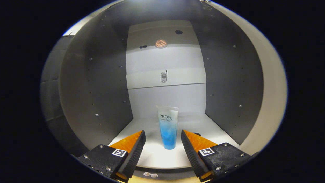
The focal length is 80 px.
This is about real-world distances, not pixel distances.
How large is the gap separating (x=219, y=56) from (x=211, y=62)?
0.06 metres

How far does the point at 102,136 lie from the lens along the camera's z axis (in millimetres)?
154

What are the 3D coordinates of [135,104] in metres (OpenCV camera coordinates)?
(-0.121, 0.065, 0.357)

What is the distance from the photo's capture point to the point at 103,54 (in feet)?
0.62

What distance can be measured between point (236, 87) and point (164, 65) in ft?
0.89

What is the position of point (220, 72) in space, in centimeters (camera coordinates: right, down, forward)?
(17.7, -7.2, 21.1)

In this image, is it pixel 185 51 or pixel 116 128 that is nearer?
pixel 116 128

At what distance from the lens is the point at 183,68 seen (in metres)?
0.33

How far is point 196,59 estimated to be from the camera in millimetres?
319

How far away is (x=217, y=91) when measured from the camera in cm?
24.3

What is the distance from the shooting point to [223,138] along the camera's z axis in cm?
15.5

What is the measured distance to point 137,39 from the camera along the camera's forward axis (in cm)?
33.2

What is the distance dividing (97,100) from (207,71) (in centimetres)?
39.0

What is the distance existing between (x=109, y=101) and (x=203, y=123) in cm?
33.5

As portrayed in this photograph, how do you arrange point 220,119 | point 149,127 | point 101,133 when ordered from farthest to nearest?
point 149,127
point 220,119
point 101,133

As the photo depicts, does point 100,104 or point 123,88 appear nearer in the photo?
point 100,104

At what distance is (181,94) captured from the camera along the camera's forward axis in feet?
1.10

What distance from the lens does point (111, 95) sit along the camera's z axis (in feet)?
0.78

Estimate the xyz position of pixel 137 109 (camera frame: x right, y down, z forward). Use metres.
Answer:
(-0.110, 0.092, 0.359)

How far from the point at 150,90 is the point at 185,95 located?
0.14 meters

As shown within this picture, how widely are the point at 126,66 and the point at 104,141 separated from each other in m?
0.34

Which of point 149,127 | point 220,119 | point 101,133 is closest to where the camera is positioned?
point 101,133

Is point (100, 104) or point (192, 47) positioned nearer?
point (100, 104)
